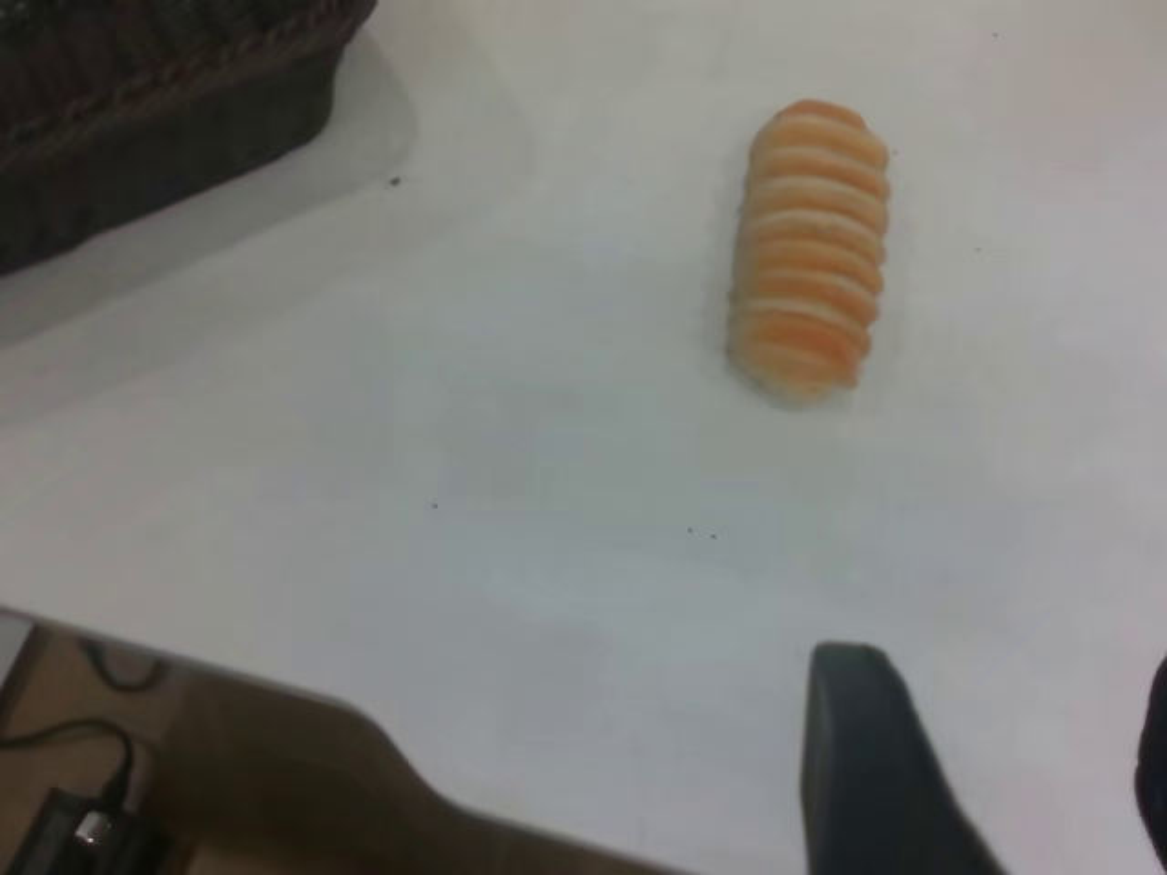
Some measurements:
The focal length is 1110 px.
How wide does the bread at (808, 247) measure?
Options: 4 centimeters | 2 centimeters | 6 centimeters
6 centimeters
